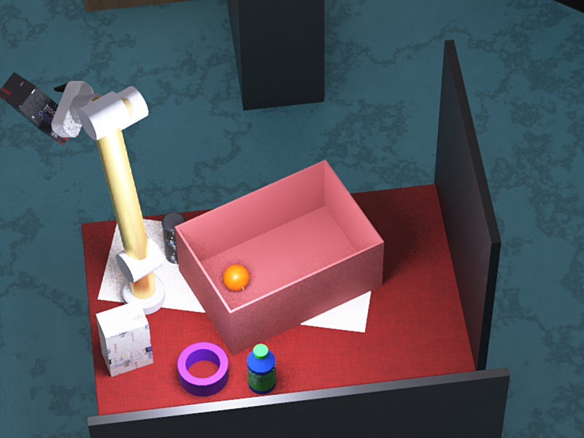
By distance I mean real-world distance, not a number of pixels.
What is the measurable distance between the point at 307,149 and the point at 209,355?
147.7 centimetres

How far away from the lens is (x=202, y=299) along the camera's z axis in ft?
15.006

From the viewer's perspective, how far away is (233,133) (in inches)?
232.96

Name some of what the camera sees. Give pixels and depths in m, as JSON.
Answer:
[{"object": "bottle", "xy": [261, 370], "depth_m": 4.399}]

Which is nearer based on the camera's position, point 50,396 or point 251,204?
point 251,204

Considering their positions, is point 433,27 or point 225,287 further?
point 433,27

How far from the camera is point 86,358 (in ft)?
17.965

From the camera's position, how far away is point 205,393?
446.1 cm

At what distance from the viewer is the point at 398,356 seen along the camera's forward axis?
14.855 feet

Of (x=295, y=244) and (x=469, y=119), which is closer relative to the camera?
(x=469, y=119)

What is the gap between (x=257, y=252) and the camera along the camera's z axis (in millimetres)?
4692

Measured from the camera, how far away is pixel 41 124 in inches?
177.01

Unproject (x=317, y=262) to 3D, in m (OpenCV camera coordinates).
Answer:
(0.057, 0.098, 4.674)

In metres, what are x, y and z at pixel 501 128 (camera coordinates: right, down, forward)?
(0.602, -0.261, 5.917)

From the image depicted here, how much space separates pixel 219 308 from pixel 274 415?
14.57 inches

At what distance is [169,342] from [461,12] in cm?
200.7

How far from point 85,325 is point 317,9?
1071 millimetres

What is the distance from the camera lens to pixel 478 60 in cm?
606.8
